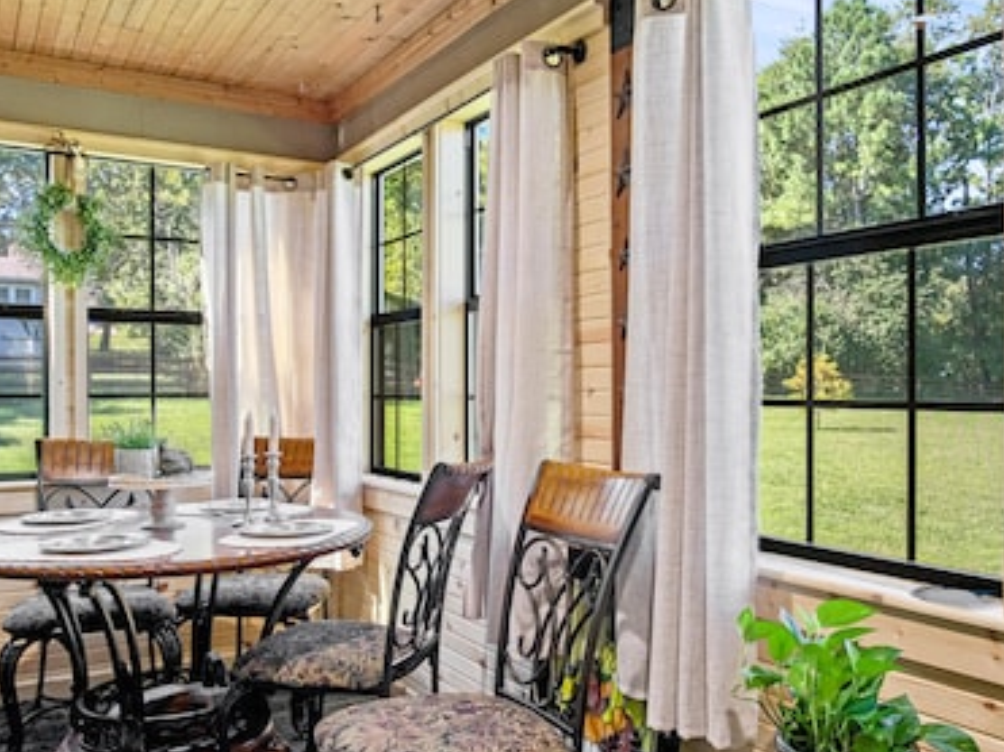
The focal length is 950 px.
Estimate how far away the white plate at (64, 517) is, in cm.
314.3
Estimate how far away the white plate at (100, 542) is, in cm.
267.0
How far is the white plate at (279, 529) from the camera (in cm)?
291.4
